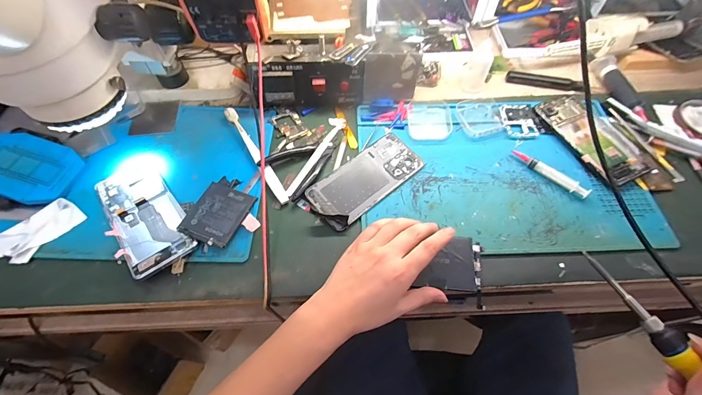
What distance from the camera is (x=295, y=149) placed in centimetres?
47.0

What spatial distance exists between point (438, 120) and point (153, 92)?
0.436 metres

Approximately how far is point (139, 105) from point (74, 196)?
6.35 inches

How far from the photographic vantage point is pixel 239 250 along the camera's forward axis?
1.267 feet

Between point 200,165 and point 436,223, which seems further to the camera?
point 200,165

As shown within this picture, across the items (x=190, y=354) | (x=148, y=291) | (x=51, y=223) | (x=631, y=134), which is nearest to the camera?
(x=148, y=291)

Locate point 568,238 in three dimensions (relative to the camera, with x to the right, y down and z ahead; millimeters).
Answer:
(263, 50, 394)

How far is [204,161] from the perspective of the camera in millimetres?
454

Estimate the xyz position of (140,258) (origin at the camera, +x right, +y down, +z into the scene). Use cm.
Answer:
(-24.4, 7.0, 37.7)

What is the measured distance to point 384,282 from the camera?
31.8 cm

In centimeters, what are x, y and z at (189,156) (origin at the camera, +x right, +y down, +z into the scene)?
(-22.7, -5.8, 45.8)

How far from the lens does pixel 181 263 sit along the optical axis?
37.4cm

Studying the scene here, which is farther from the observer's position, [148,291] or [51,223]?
[51,223]

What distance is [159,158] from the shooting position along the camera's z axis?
45.5cm

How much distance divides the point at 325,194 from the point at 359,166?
0.063 metres

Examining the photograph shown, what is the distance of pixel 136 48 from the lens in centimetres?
39.2

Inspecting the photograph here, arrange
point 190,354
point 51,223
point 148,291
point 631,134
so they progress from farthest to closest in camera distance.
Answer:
1. point 190,354
2. point 631,134
3. point 51,223
4. point 148,291

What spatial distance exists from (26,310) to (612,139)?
0.765 m

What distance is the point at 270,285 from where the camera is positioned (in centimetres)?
36.8

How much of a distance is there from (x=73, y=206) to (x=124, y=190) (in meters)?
0.062

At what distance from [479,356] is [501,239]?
36.4 cm

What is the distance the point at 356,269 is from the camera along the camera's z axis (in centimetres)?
33.4
